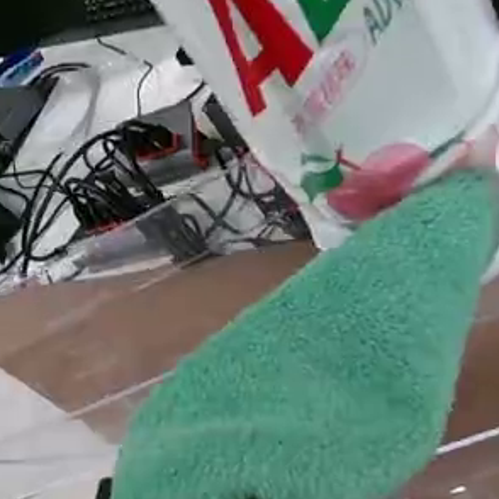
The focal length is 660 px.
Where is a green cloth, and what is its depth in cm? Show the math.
Location: (269, 454)
Edge pixels: (149, 399), (443, 427)
Span in the image = sqrt((443 - 149)^2 + (427 - 399)^2) = 295 px
Real span ≈ 6.3 cm
Depth = focal length * real span / span in the image = 660 * 6.3 / 295 = 14.1 cm
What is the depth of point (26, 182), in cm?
80.9
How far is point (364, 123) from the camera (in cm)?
14.0
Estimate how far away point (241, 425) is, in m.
0.131
